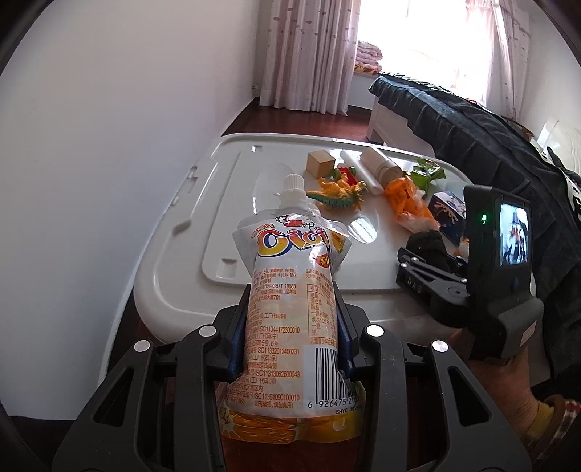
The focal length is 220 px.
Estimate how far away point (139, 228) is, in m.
0.52
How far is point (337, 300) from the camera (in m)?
0.10
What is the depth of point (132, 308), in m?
0.47
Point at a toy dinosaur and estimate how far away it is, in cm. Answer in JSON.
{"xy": [337, 194], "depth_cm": 29.4}
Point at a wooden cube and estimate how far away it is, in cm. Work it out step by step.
Position in the image: (319, 161)
Endpoints: (306, 164), (334, 164)
Size in the image = 334 − 306 = 28 px
True size ≈ 4.7 cm
Distance = focal length × true size ÷ size in the image = 220 × 4.7 ÷ 28 = 36.9 cm
